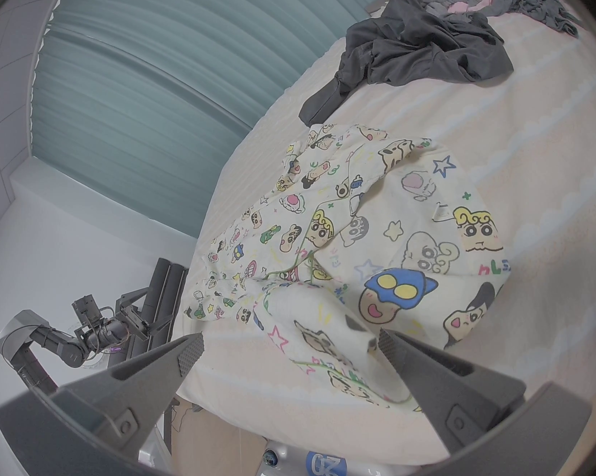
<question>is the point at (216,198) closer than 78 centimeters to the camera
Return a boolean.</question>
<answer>False</answer>
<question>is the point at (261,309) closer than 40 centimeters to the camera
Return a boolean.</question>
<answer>True</answer>
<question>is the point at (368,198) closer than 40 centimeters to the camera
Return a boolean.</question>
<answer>True</answer>
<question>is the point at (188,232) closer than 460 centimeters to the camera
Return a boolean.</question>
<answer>True</answer>
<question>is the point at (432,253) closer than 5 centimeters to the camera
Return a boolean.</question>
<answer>False</answer>
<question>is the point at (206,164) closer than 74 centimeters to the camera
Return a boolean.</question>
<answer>False</answer>
